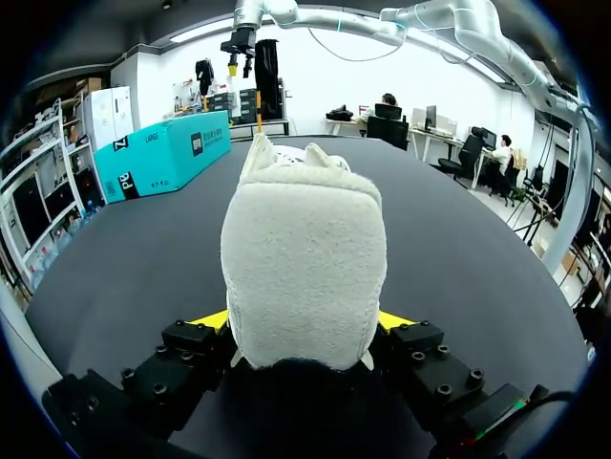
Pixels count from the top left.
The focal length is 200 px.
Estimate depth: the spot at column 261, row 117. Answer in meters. 2.08 m
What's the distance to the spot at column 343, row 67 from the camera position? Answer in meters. 2.19 m
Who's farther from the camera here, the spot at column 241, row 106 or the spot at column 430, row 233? the spot at column 241, row 106
